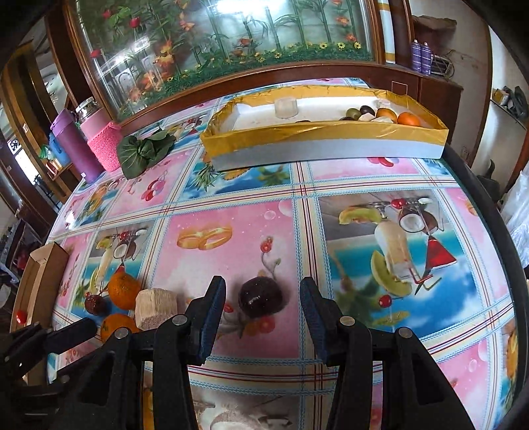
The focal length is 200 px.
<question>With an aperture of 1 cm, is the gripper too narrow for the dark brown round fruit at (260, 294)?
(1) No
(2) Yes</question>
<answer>2</answer>
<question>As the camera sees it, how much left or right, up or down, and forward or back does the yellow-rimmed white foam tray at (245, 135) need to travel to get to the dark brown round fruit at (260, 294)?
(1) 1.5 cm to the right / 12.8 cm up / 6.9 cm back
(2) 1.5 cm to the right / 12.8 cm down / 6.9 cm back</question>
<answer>2</answer>
